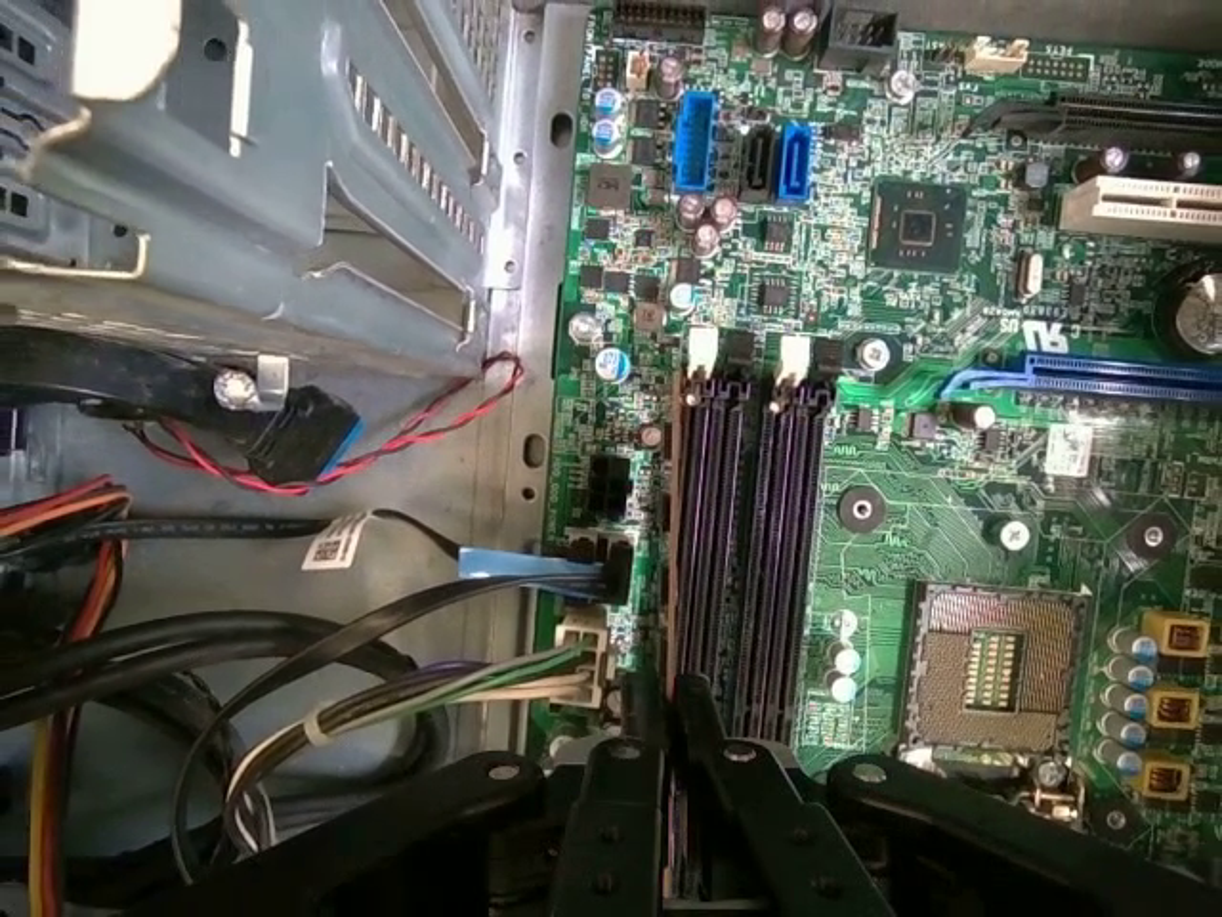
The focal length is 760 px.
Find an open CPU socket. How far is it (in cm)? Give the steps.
Position in the image: (984, 669)
Opposite edges: (909, 668), (1072, 682)
Apparent size = √((1072 - 909)² + (682 - 668)²) = 164 px
Physical size ≈ 4.3 cm
Distance = focal length · physical size / apparent size = 760 · 4.3 / 164 = 19.9 cm
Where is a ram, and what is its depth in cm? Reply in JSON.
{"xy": [669, 554], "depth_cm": 18.4}
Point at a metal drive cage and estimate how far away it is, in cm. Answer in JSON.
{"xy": [251, 172], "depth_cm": 6.9}
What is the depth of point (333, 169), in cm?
8.9
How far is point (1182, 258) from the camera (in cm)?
18.7
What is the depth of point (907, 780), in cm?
10.5
